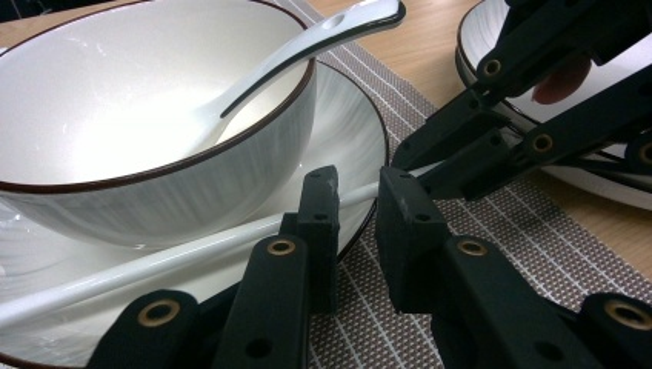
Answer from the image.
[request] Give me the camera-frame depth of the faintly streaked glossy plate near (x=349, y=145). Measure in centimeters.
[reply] 16.3 centimeters
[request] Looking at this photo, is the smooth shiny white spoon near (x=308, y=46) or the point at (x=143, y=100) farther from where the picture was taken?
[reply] the point at (x=143, y=100)
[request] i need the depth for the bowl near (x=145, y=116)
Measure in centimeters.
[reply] 15.3 centimeters
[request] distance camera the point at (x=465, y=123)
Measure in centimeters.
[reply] 10.8 centimeters
